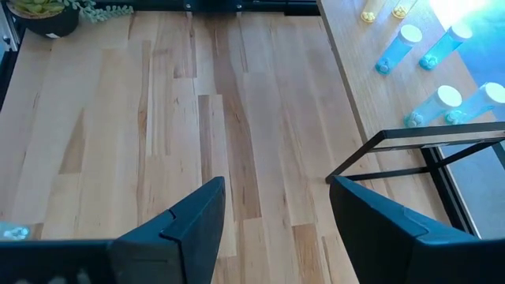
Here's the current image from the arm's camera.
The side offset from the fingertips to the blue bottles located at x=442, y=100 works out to 181 millimetres right.
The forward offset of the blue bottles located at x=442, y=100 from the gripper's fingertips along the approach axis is 167 millimetres.
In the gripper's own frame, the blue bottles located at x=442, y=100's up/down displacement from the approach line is 3 millimetres up.
